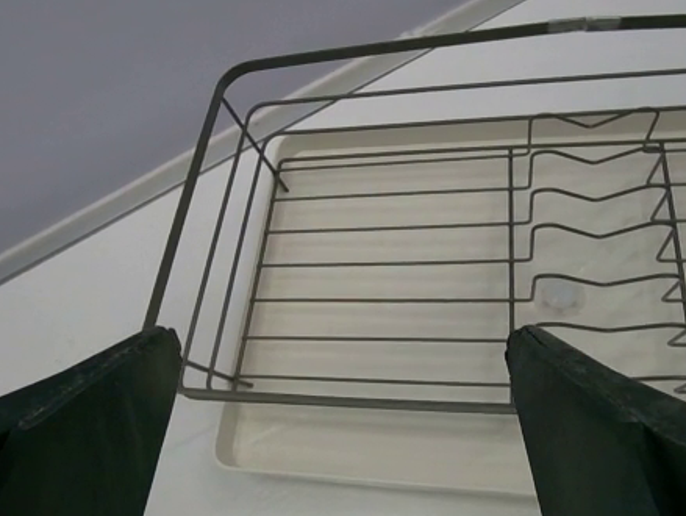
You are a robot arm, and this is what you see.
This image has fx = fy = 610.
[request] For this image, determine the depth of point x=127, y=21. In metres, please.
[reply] 0.509
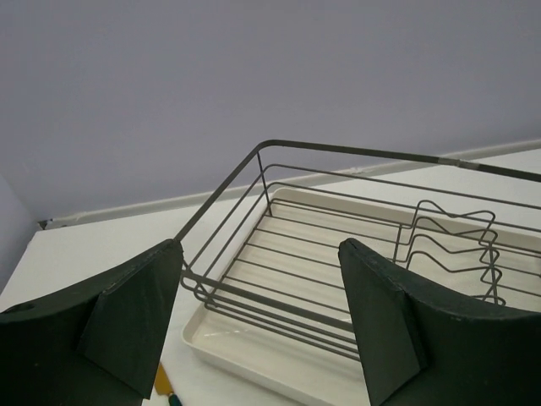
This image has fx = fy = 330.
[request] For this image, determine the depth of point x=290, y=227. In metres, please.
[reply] 0.489
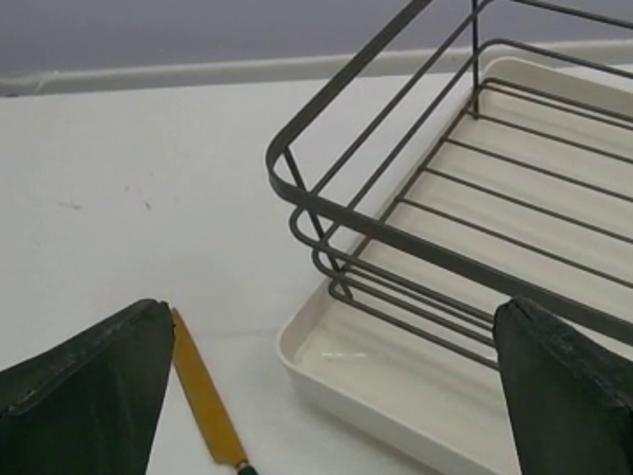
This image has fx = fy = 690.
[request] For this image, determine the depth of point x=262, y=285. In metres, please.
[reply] 0.418
